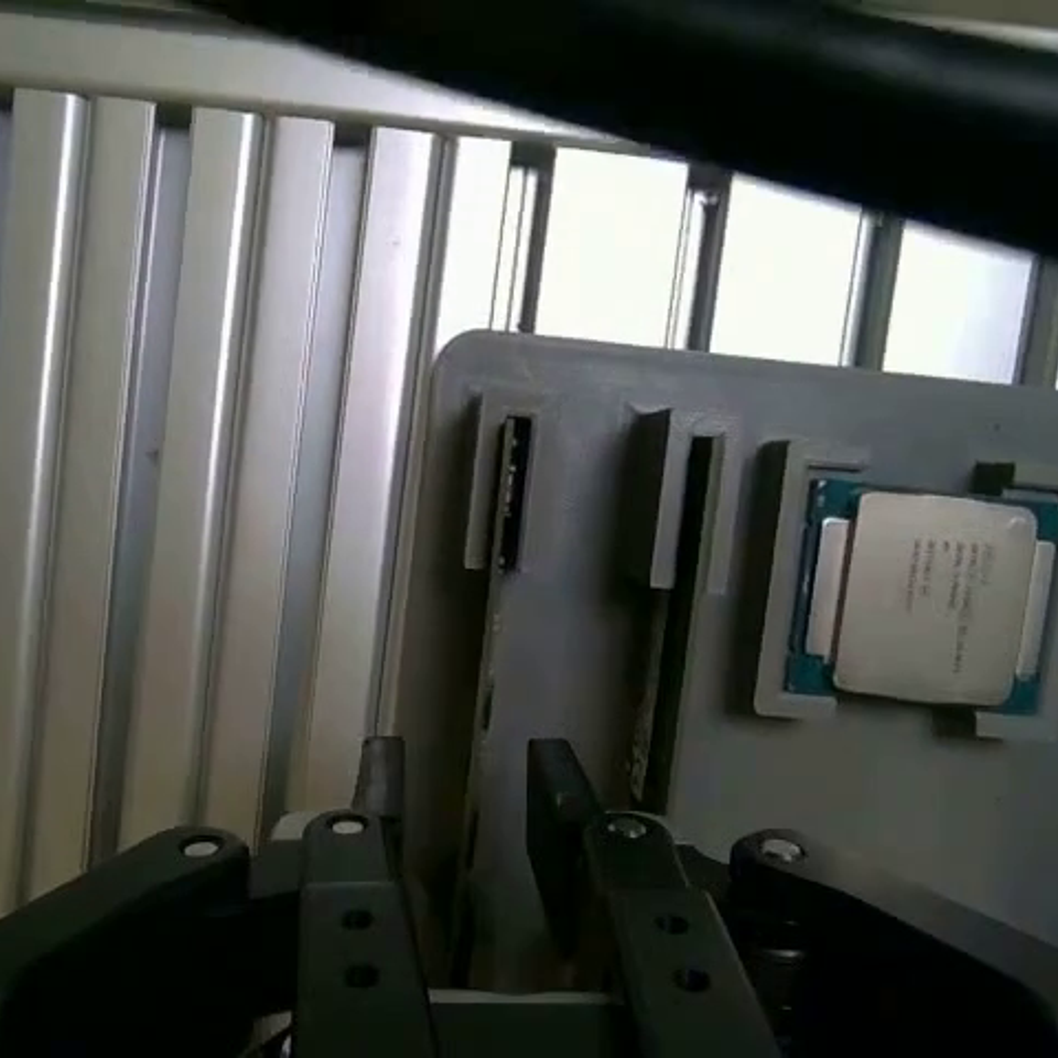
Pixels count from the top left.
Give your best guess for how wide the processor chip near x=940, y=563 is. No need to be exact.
4 cm
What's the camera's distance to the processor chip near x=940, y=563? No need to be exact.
18 cm
